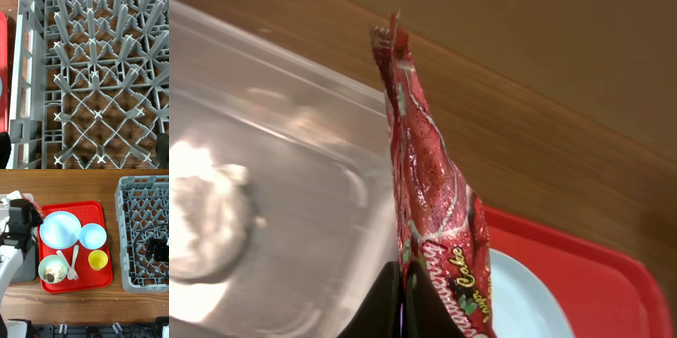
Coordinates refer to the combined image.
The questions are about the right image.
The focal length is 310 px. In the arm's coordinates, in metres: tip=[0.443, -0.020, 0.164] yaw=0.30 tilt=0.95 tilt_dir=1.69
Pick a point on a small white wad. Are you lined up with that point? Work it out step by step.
Small white wad: at (194, 221)
Spot straight below the gripper: (349, 306)
Gap right in the image ≈ -0.125 m
Gap up in the image ≈ 0.056 m
Image right, in the arm's axes = (cos(yaw), sin(yaw)) = (cos(0.30), sin(0.30)) = (0.955, 0.296)
Image up, in the arm's axes = (-sin(yaw), cos(yaw)) = (-0.296, 0.955)
Move = gap right × image right + gap up × image up = -0.125 × (0.955, 0.296) + 0.056 × (-0.296, 0.955) = (-0.136, 0.016) m
Target = tip + move = (0.443, -0.020) + (-0.136, 0.016) = (0.307, -0.004) m
Length of the move = √((-0.136)² + 0.016²) = 0.137 m
Lined up (within 0.02 m)? 0.137 ≥ 0.02, so no
